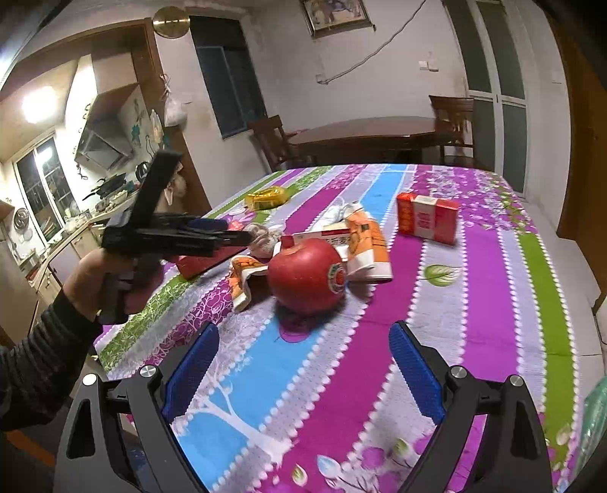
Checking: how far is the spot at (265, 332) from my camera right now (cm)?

approx. 22.5 centimetres

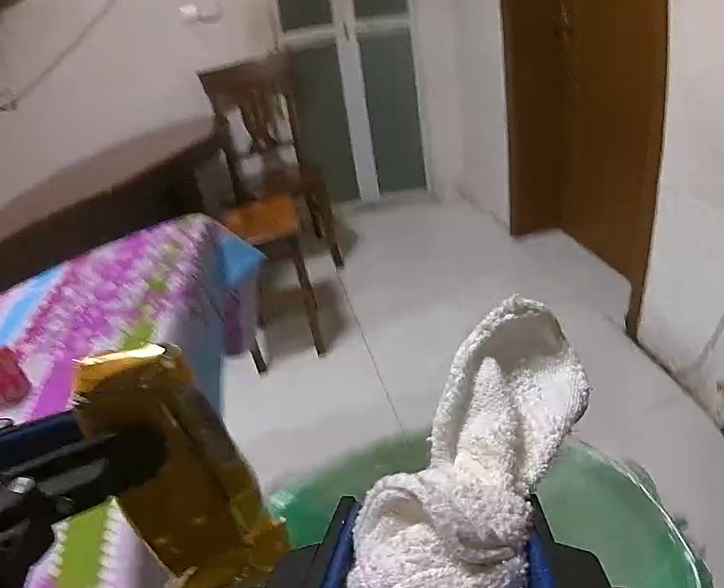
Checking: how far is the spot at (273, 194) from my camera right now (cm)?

approx. 198.9 centimetres

